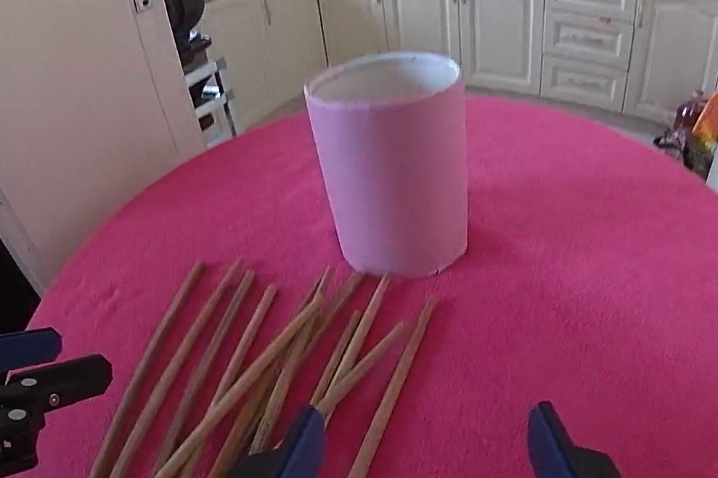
### In the real world, how wide is the pink cup?
A) 166 mm
B) 72 mm
C) 252 mm
D) 109 mm
B

### How far is it from the pink cloth at pixel 610,289 over to the pink cup at pixel 388,122?
A) 357 mm
B) 156 mm
C) 236 mm
D) 103 mm
B

